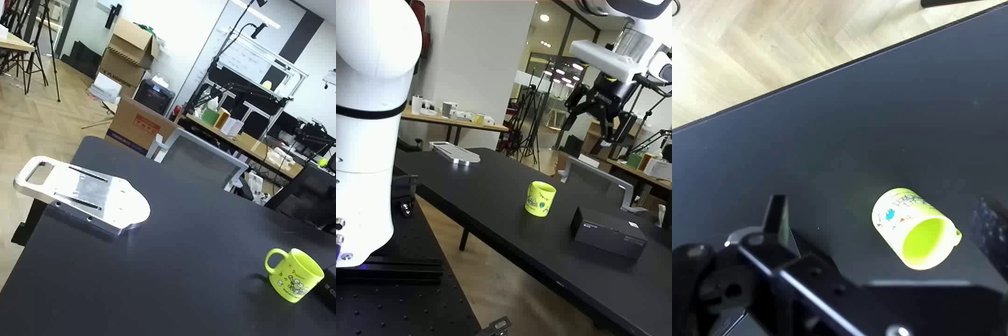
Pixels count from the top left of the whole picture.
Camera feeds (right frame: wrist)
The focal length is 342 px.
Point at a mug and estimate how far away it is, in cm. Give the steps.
Pixel: (897, 217)
Edges: (878, 199), (945, 258)
Size in the image = sqrt((945 - 878)^2 + (258 - 199)^2) = 89 px
Physical size: about 12.7 cm
Distance from the camera = focal length * physical size / size in the image = 342 * 12.7 / 89 = 48.8 cm
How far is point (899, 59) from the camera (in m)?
0.467
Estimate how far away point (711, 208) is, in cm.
46.9
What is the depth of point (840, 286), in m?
0.087
